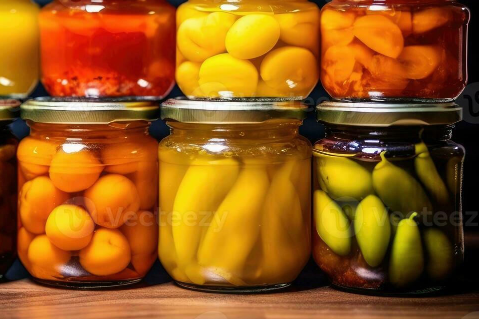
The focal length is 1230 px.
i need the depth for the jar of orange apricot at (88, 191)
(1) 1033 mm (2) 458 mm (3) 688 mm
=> 3
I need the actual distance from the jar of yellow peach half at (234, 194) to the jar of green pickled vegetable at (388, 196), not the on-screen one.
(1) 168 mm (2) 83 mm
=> 2
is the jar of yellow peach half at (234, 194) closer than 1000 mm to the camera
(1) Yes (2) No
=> 1
